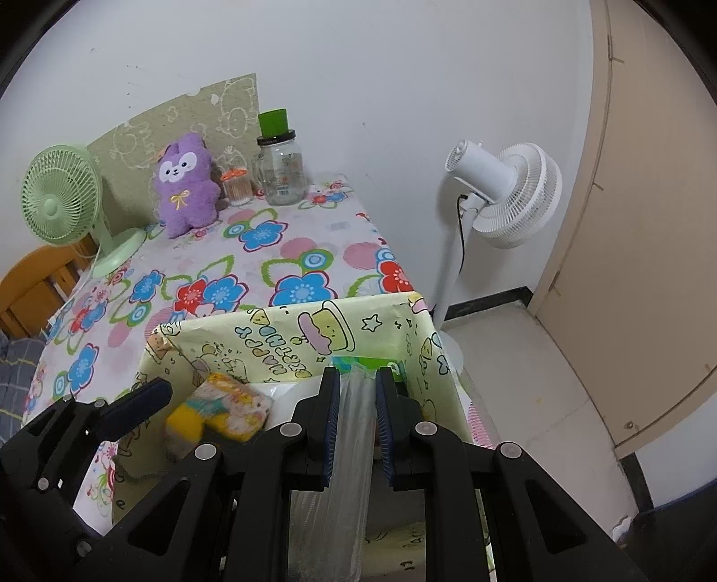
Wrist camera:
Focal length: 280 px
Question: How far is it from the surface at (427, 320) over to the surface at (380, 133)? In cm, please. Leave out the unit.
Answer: 59.3

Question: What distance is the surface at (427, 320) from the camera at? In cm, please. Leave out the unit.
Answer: 16.2

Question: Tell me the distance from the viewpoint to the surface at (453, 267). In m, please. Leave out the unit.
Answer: 0.770

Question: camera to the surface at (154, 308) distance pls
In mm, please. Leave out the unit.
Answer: 330

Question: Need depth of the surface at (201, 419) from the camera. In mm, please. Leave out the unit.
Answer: 132

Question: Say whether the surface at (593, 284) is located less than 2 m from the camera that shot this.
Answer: Yes.

